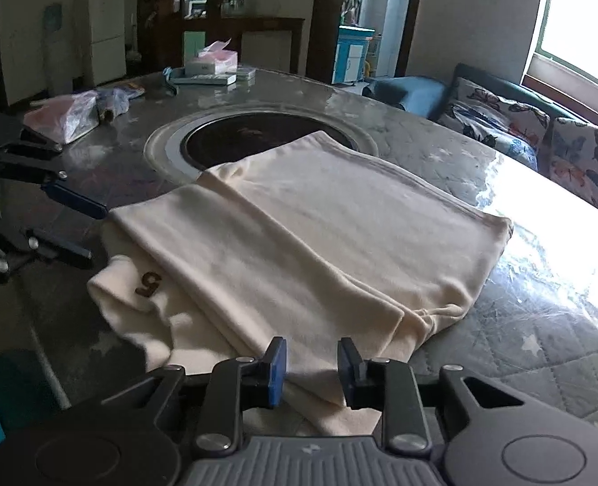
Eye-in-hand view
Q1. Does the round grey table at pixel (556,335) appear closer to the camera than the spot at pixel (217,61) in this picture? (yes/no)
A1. yes

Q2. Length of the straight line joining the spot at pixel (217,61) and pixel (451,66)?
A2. About 1784 millimeters.

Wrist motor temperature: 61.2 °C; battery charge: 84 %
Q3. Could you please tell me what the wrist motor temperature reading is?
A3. The wrist motor temperature is 61.2 °C.

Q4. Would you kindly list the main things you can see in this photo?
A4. I can see a cream cloth garment, a shiny grey table with a dark circle in it, robot grippers, a blue sofa with patterned cushions, a window and some small items on the table.

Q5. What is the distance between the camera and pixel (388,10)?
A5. 3524 millimeters.

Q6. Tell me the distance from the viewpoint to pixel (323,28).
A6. About 2356 millimeters.

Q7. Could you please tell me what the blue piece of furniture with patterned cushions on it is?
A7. It is a blue sofa.

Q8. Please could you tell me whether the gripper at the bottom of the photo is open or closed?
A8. It is open.

